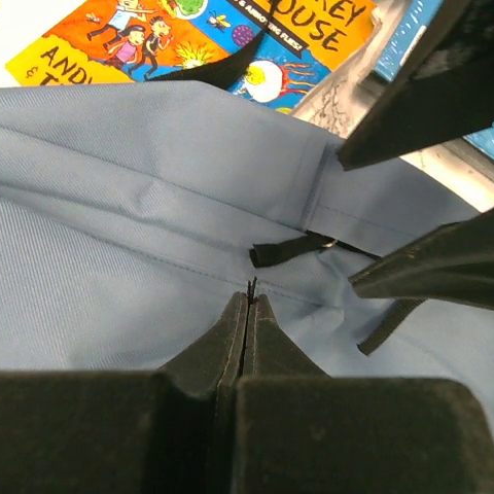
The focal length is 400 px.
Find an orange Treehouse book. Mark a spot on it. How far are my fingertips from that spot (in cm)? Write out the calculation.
Where the fingertips would meet: pixel (251, 302), depth ~ 14.9 cm
Orange Treehouse book: pixel (111, 40), depth ~ 23.7 cm
Forward = object depth - fingertip depth = 23.7 - 14.9 = 8.8 cm
Right of the fingertips ~ -8.7 cm
Down from the fingertips ~ -14.4 cm
Distance = sqrt(forward**2 + right**2 + down**2) = sqrt(8.8**2 + (-8.7)**2 + (-14.4)**2) = 19.0 cm
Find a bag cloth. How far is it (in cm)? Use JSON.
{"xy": [104, 210], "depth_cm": 18.7}
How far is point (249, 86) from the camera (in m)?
0.25
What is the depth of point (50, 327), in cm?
16.4
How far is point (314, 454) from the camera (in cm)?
3.0
